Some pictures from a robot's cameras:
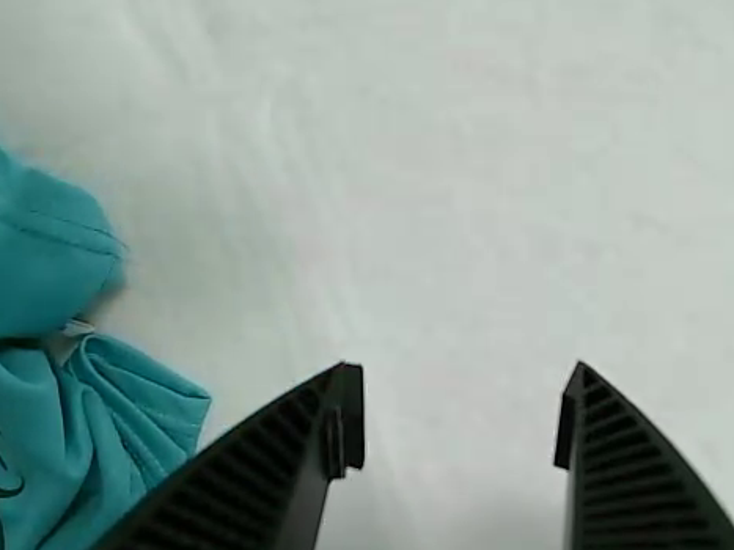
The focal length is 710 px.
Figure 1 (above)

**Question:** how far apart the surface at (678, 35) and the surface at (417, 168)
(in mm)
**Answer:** 82

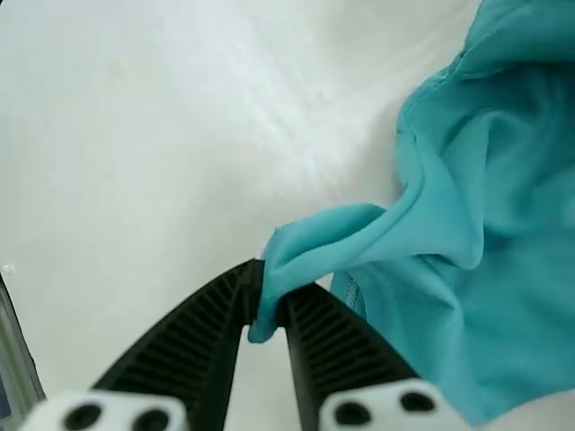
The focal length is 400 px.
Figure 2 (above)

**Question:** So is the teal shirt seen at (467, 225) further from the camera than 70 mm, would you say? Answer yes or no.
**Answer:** Yes.

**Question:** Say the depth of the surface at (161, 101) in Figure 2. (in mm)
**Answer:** 305

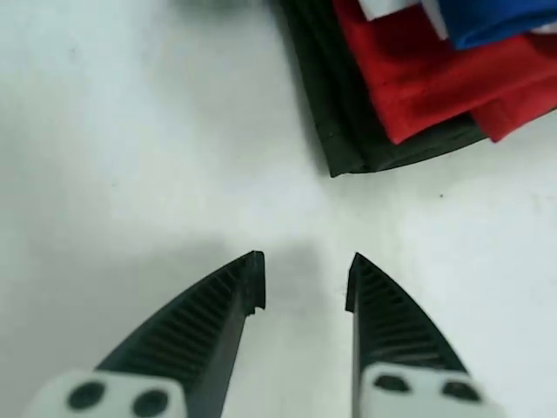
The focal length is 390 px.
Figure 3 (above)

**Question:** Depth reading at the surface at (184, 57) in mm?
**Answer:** 136

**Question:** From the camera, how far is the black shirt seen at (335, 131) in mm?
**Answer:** 126

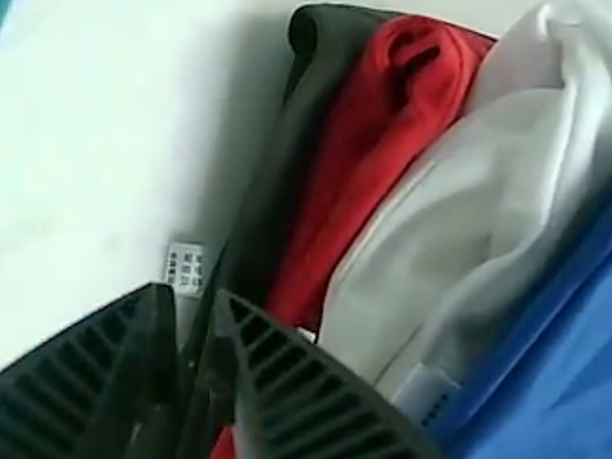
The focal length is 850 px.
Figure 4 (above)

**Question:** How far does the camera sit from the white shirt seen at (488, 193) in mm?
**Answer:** 180

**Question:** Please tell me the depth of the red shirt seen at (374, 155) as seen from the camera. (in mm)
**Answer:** 187

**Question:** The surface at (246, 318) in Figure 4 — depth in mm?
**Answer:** 127

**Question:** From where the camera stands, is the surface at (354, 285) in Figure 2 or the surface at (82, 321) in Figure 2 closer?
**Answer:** surface at (354, 285) in Figure 2

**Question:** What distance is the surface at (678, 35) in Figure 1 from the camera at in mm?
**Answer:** 198

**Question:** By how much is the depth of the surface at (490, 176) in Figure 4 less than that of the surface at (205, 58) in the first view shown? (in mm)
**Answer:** 44

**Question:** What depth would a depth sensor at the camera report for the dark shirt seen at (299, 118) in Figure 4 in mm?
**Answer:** 202

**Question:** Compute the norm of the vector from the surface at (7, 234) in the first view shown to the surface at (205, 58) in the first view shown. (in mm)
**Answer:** 79

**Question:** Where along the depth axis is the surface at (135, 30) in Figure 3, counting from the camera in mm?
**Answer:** 137

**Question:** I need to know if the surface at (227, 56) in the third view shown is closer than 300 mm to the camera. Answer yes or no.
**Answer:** Yes.

